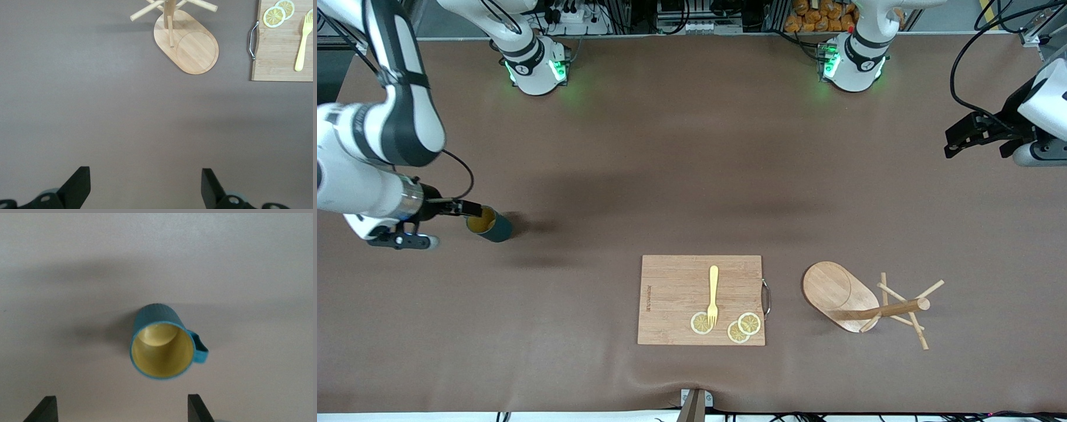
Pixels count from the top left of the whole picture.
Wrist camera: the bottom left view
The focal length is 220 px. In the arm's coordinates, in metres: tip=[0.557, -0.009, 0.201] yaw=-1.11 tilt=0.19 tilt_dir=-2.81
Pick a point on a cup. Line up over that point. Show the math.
Cup: at (161, 349)
Spot straight below the gripper: (133, 315)
Gap right in the picture ~ 0.045 m
Gap up in the picture ~ -0.056 m
Picture right, in the arm's axes = (cos(yaw), sin(yaw)) = (cos(-1.11), sin(-1.11)) = (0.445, -0.896)
Picture up, in the arm's axes = (-sin(yaw), cos(yaw)) = (0.896, 0.445)
Move = gap right * picture right + gap up * picture up = 0.045 * (0.445, -0.896) + (-0.056) * (0.896, 0.445) = (-0.030, -0.065) m
Goal = tip + move = (0.557, -0.009) + (-0.030, -0.065) = (0.527, -0.074) m
Distance to move = sqrt((-0.030)**2 + (-0.065)**2) = 0.072 m
Lined up before moving (within 0.02 m)? 0.072 >= 0.02, so no
